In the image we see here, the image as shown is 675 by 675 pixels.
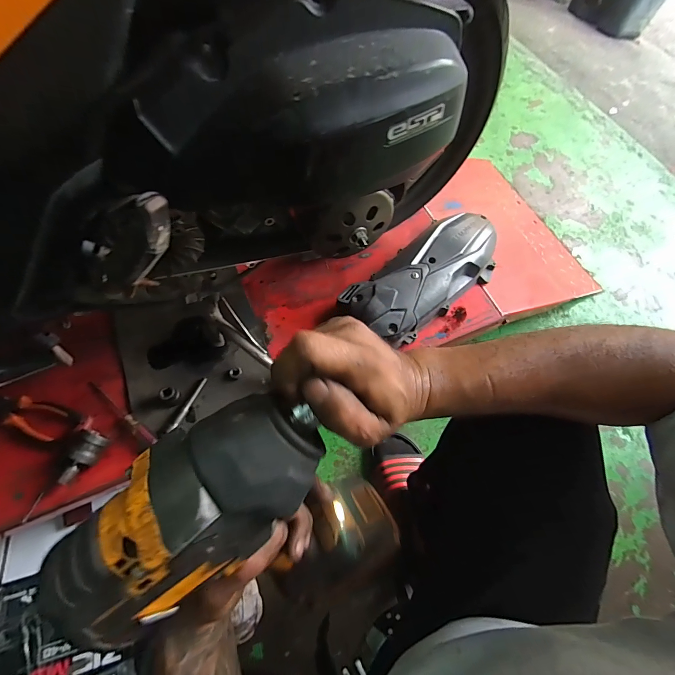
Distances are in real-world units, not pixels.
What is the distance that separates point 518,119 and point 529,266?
0.796 m

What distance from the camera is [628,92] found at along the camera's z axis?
150.8 centimetres

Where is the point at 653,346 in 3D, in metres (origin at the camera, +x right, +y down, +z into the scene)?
(0.232, 0.007, 0.240)

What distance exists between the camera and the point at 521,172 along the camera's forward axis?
1134 millimetres

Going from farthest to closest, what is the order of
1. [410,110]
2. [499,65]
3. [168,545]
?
[499,65] > [410,110] > [168,545]

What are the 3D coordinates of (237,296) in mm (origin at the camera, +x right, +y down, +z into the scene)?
(-215, -89, 750)

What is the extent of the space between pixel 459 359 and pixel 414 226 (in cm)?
64.8

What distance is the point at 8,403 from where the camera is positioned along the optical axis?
2.089 ft

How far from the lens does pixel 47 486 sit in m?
0.572

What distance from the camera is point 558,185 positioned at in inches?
43.47

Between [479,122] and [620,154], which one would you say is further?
[620,154]

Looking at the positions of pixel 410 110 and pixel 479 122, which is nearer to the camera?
pixel 410 110

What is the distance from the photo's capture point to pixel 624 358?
24.1 cm

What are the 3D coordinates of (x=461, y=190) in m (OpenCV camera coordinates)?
(0.366, -0.431, 0.974)

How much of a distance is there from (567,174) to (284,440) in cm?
138.9

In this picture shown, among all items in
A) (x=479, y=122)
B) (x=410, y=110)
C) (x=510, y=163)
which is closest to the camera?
(x=410, y=110)

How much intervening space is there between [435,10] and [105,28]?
10.63 inches

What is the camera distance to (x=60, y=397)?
25.83 inches

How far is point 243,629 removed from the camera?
23.74 inches

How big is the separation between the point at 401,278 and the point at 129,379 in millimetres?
561

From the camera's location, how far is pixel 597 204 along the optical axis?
107.9 centimetres

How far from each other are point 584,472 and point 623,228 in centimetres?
106.1
